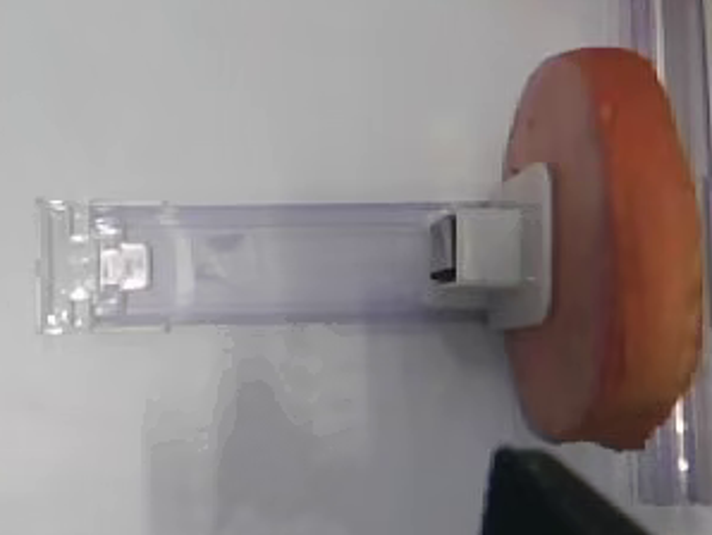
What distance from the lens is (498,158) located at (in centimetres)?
33.7

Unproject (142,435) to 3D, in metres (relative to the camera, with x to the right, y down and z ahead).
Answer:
(-0.059, 0.047, 0.321)

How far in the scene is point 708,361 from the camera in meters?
0.338

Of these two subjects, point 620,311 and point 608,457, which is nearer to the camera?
point 620,311

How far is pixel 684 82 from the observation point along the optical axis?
1.126ft

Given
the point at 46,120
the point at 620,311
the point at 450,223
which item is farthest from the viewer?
the point at 46,120

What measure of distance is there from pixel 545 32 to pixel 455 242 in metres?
0.083

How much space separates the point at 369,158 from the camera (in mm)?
333

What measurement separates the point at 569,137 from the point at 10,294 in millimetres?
156

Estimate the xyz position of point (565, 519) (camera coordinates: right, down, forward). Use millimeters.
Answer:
(17, 21, 103)

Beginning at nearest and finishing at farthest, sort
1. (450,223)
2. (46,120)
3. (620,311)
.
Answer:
(620,311)
(450,223)
(46,120)

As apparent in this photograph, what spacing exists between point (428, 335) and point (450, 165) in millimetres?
48

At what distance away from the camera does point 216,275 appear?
325 mm

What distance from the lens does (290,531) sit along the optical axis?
0.324m

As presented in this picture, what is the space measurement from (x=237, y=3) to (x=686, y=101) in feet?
0.423

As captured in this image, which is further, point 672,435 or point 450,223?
point 672,435

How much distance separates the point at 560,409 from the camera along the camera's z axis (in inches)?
10.73

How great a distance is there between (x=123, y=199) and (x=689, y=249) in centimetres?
15.5

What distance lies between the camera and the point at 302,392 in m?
0.326

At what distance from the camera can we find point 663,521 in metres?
0.337

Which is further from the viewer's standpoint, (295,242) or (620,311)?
(295,242)

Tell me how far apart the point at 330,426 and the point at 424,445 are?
0.085 feet

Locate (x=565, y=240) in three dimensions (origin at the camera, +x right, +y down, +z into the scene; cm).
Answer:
(4.6, -0.6, 26.9)
